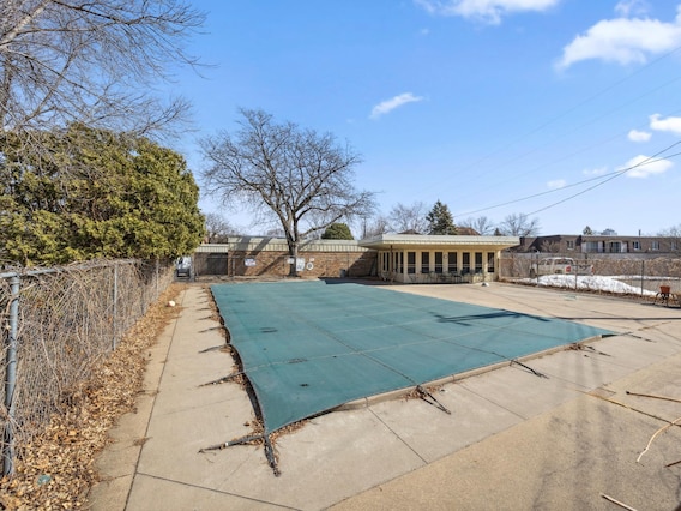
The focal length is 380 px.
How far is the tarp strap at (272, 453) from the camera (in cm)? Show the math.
Edges: (264, 434), (277, 477)
Physical size ≈ 39.1 cm
Size in pixels = √((277 − 264)² + (477 − 434)²) = 45 px
Depth = focal length × physical size / size in pixels = 380 × 39.1 / 45 = 330.2 cm
